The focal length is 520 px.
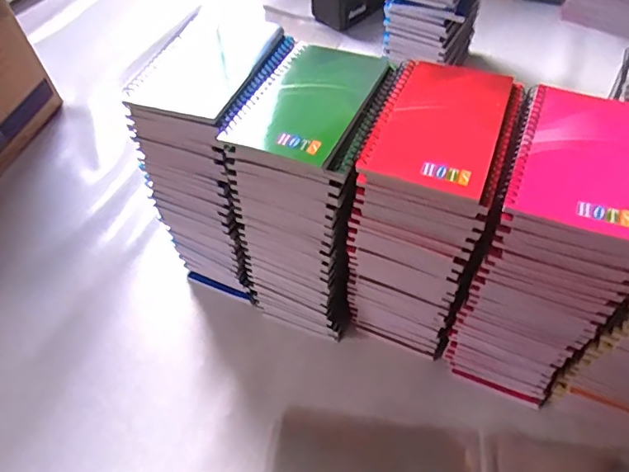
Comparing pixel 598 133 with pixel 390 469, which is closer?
pixel 598 133

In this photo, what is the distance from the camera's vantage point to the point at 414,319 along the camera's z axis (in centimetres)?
45.4

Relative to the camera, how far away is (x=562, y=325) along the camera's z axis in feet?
1.223

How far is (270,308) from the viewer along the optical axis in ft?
1.709

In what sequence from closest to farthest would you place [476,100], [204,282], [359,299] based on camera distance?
[476,100] → [359,299] → [204,282]

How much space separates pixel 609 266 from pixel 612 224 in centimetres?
3.1

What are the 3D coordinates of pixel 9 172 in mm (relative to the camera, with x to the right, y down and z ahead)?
(-395, -82, 668)

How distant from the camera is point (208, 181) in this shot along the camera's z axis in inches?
16.64

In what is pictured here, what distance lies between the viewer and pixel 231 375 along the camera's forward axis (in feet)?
1.603

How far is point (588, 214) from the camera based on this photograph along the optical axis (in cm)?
30.9

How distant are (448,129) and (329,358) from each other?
0.255 meters

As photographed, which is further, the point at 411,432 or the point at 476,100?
the point at 411,432

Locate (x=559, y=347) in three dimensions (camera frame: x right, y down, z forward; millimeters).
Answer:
(187, 86, 395)

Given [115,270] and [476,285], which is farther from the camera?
[115,270]

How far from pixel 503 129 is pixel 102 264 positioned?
44.6cm

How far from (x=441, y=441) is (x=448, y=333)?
9.4 cm

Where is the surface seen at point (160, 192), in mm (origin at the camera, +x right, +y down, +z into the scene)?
(-137, -39, 459)

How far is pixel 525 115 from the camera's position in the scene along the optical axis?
36.3 cm

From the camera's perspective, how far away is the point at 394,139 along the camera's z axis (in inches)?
13.81

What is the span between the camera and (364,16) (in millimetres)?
840

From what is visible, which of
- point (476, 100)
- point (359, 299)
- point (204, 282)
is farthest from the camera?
point (204, 282)

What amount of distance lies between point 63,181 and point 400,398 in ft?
1.640

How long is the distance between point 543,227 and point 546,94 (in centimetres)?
11.5
